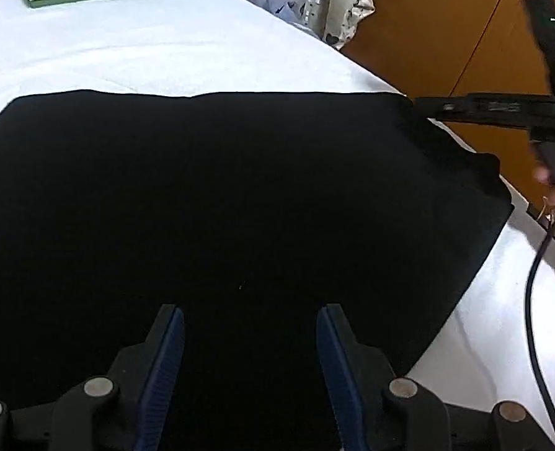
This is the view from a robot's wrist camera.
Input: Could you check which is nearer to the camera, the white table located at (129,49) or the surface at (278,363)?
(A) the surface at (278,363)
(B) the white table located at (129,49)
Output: A
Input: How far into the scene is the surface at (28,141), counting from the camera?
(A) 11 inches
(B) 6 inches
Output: B
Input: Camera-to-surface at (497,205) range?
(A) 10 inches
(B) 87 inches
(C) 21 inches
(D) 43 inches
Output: A
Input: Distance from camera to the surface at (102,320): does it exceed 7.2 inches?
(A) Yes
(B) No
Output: B
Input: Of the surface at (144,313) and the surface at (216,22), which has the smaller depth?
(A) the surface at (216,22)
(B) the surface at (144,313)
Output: B
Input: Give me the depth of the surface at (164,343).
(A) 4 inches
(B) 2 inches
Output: A
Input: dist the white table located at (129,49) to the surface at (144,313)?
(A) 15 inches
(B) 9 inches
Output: B
